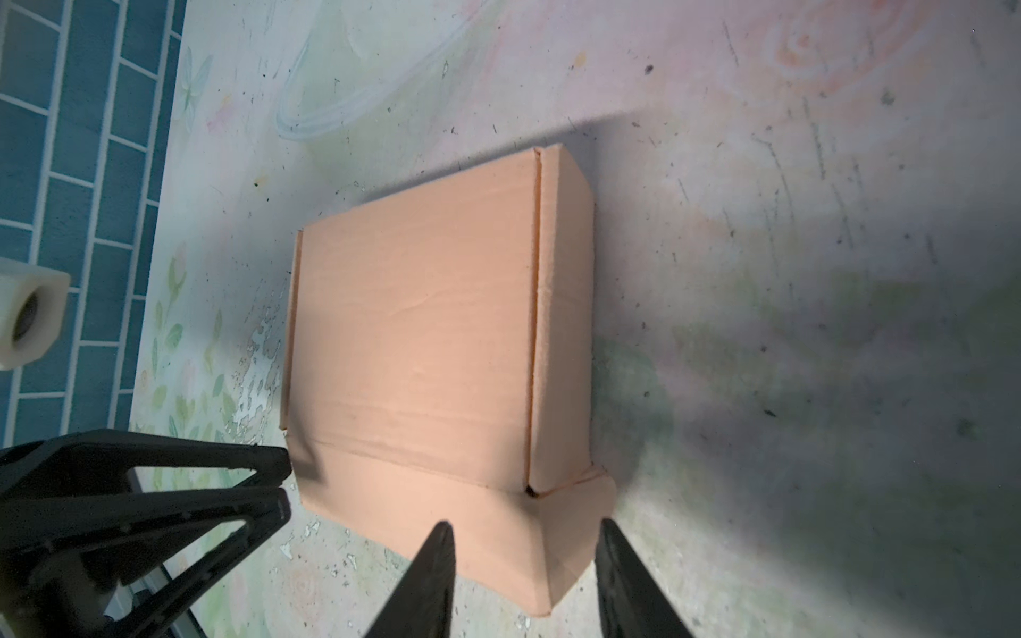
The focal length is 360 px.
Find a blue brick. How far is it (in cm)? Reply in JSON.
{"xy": [111, 260], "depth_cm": 48.4}
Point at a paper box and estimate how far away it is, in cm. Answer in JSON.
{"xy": [437, 377], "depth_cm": 13.1}
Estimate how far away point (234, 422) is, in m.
0.31
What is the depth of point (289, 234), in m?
0.28
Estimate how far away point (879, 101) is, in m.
0.11
